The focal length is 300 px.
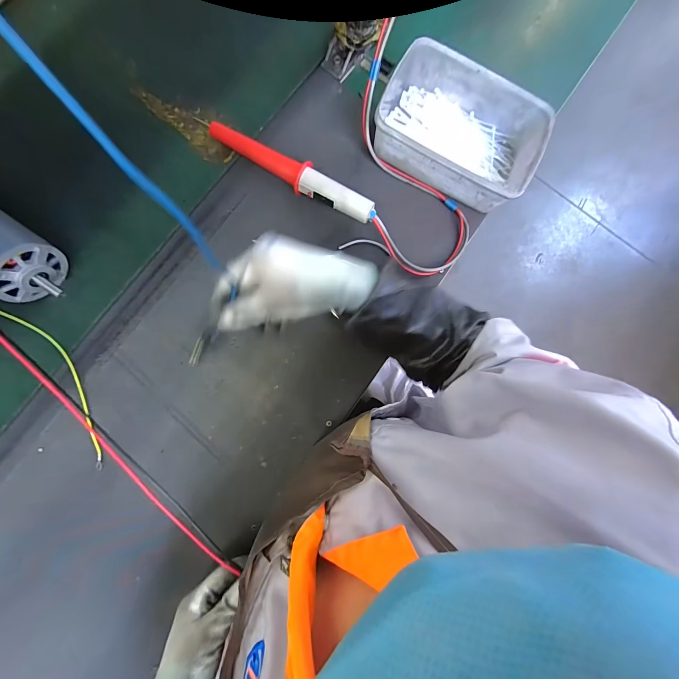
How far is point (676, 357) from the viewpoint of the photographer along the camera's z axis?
47.32 inches

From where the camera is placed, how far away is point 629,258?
1250mm

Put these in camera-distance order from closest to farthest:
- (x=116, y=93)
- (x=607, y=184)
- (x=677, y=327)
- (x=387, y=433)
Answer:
(x=387, y=433), (x=116, y=93), (x=677, y=327), (x=607, y=184)

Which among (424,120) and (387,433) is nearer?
(387,433)

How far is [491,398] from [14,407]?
0.558 metres

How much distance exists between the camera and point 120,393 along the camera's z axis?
39.7 cm

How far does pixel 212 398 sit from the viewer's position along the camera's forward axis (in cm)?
41.5

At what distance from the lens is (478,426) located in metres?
0.224

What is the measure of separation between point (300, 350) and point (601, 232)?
153.6 centimetres

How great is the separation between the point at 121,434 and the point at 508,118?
2.290ft

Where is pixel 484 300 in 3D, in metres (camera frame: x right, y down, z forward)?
(0.692, -0.186, 1.427)

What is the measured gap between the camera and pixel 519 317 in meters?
1.274

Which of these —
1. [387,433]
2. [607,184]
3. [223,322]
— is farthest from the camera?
[607,184]

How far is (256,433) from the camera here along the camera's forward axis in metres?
0.412

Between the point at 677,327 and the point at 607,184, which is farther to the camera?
the point at 607,184

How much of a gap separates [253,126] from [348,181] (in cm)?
15.7

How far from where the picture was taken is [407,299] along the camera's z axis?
287 mm

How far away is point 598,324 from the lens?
1270 mm

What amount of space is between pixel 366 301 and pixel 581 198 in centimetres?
156.3

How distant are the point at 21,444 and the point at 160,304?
0.241 metres

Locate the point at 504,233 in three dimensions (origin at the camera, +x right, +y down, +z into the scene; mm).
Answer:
(701, -446, 1259)

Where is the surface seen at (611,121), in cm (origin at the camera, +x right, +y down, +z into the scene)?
(124.7, -99.6, 134.5)

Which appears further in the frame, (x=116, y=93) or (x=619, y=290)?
(x=619, y=290)
